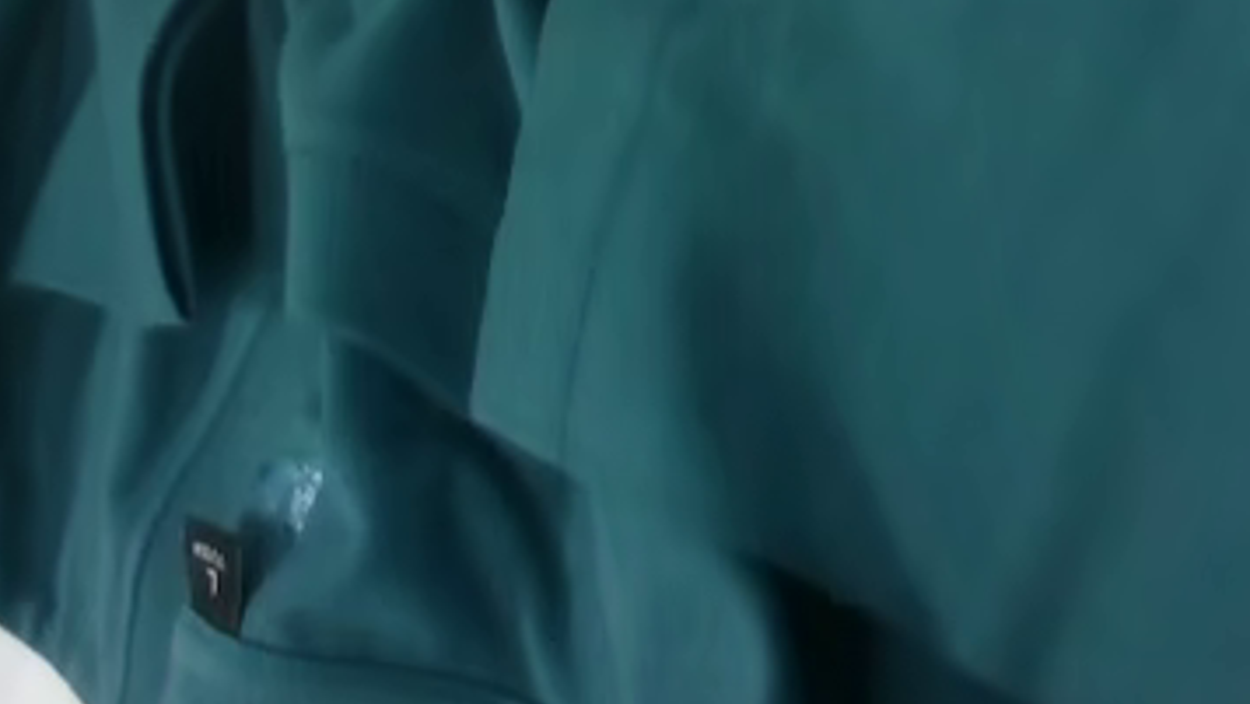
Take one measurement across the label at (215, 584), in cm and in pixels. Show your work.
Actual span ~ 1.4 cm
Edges: (215, 527), (215, 628)
Span in the image = 628 - 527 = 101 px
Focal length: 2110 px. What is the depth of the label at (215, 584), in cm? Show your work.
Distance from the camera = focal length * actual span / span in the image = 2110 * 1.4 / 101 = 29.2 cm
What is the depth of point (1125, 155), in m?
0.217
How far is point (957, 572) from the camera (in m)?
0.232
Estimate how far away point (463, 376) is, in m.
0.296
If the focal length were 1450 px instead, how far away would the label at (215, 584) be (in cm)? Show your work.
Distance from the camera = focal length * actual span / span in the image = 1450 * 1.4 / 101 = 20.1 cm
